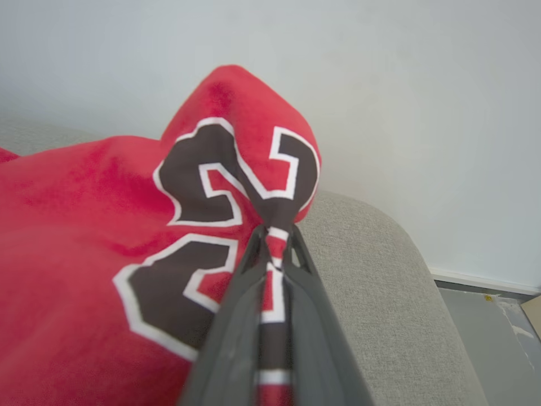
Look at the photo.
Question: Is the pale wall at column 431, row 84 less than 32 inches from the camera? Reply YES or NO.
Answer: YES

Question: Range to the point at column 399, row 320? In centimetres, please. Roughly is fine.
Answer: about 20 centimetres

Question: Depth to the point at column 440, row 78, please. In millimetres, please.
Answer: about 327 millimetres

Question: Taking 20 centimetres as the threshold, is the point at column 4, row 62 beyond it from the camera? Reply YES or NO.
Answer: YES

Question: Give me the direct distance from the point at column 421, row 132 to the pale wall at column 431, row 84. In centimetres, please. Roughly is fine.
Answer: about 6 centimetres

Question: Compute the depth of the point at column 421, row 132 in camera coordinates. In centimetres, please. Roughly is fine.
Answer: about 37 centimetres

